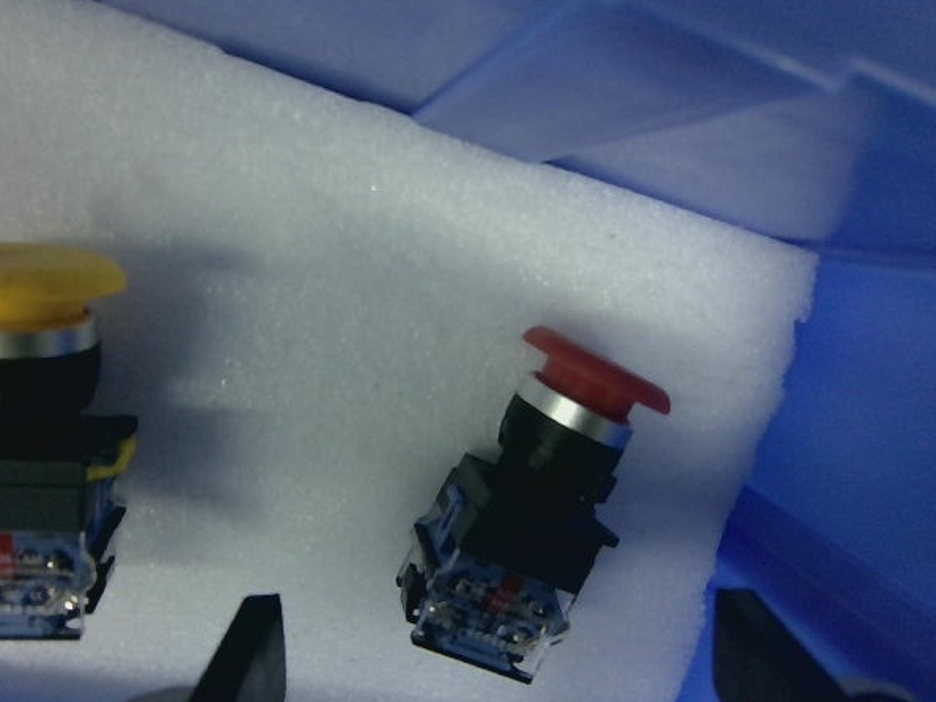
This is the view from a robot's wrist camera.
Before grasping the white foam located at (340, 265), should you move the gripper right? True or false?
False

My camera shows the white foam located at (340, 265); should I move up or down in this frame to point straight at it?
Up

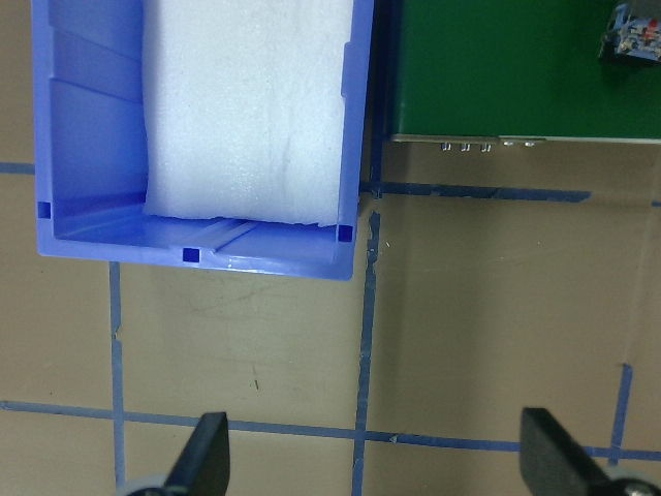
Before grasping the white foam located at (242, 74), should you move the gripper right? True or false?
False

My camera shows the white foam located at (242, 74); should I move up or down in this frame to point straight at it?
Up

